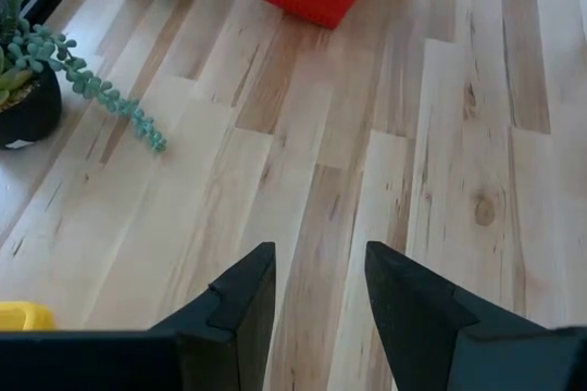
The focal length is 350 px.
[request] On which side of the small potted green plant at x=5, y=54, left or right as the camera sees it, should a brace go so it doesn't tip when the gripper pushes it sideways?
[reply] Left
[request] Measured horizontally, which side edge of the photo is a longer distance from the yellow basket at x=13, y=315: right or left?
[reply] Right
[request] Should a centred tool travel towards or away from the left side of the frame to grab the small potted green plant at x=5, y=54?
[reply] Towards
